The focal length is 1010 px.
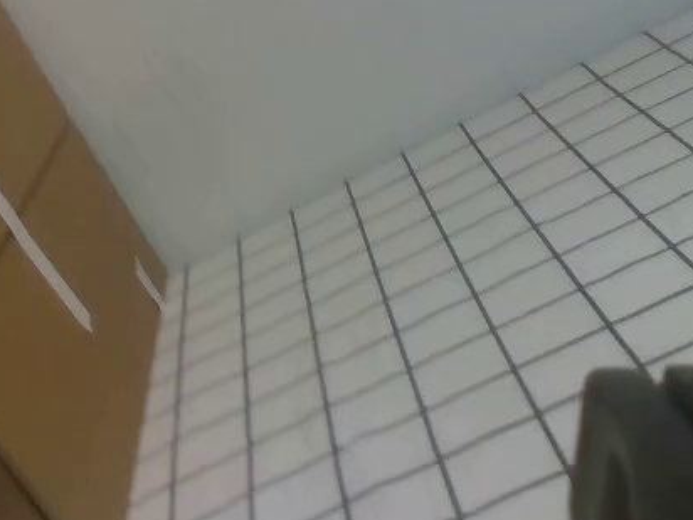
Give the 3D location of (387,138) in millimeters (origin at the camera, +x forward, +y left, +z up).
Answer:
(771, -31, 92)

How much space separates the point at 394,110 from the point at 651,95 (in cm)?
18.4

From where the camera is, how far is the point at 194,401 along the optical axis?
1.996 ft

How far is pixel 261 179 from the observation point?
77.5cm

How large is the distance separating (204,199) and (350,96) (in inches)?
5.39

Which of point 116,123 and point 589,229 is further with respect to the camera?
point 116,123

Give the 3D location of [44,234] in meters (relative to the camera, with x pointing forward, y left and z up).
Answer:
(0.590, 0.178, 0.015)

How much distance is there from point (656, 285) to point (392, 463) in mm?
149

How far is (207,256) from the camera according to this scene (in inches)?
31.18

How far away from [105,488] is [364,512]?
0.508 feet

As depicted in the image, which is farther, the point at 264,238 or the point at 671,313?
the point at 264,238

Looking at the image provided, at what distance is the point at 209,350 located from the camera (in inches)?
25.78

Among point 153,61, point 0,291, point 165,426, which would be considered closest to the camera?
point 0,291

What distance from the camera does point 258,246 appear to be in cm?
76.0

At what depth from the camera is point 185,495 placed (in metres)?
0.532

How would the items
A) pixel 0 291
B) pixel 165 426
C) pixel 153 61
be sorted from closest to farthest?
pixel 0 291
pixel 165 426
pixel 153 61

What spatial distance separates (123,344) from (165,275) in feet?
0.502

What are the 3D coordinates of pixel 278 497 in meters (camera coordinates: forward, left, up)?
(0.492, 0.033, -0.115)

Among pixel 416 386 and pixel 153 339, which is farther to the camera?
pixel 153 339

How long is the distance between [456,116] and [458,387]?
322 millimetres

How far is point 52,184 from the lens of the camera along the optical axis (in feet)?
2.083

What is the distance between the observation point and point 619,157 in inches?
24.07

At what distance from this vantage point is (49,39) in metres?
0.702
